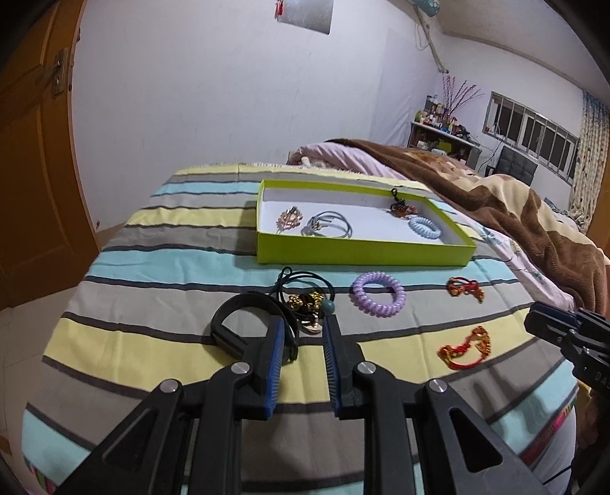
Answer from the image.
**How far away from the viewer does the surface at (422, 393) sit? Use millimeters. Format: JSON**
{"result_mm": 59}

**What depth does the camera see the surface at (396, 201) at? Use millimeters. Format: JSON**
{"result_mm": 371}

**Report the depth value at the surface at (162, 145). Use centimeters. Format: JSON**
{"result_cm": 96.9}

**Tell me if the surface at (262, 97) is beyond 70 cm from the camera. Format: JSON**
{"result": true}

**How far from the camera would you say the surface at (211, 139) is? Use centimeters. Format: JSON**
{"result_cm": 112.1}

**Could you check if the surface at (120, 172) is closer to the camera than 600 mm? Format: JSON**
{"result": false}

